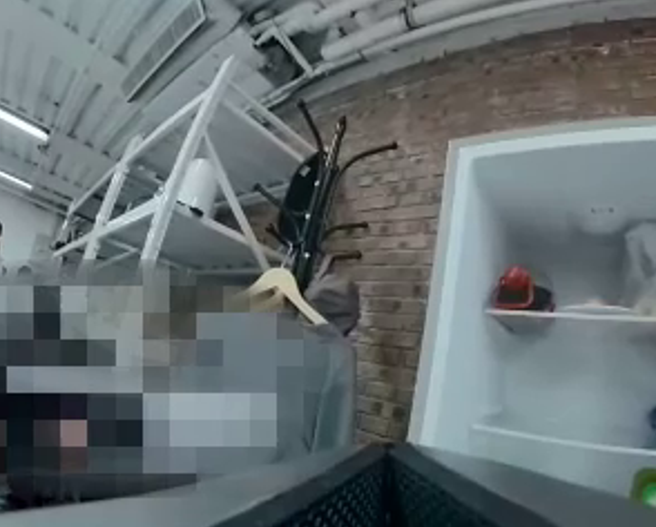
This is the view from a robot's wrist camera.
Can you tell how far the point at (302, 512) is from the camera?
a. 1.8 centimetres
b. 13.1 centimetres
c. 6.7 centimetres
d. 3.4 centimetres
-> c.
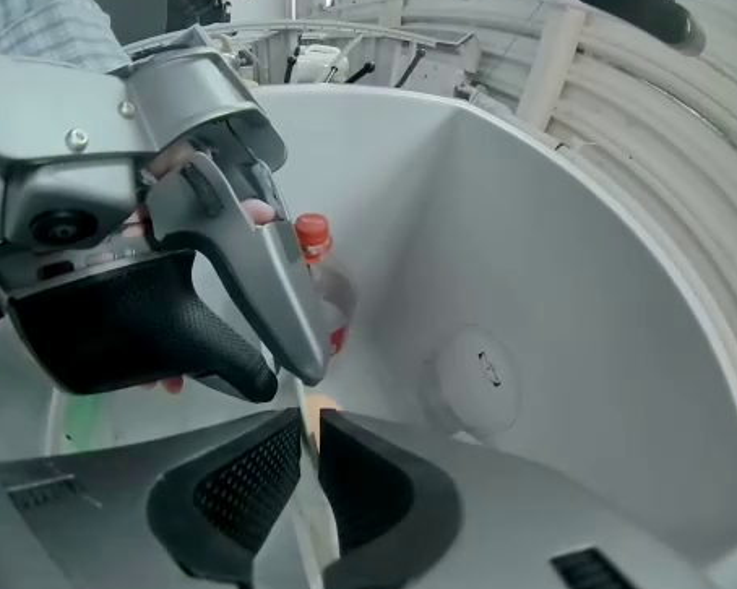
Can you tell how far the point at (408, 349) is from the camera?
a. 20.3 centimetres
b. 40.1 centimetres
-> b.
